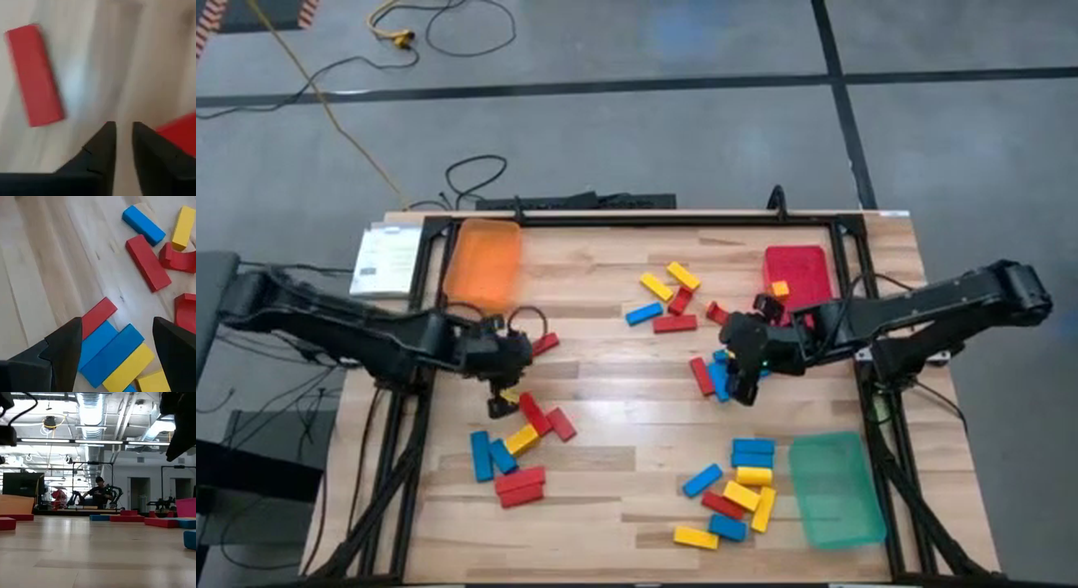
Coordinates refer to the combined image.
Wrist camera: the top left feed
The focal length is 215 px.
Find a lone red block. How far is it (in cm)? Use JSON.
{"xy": [34, 74], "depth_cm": 15.5}
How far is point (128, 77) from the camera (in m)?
0.167
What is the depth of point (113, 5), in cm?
17.1
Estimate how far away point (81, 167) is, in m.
0.062
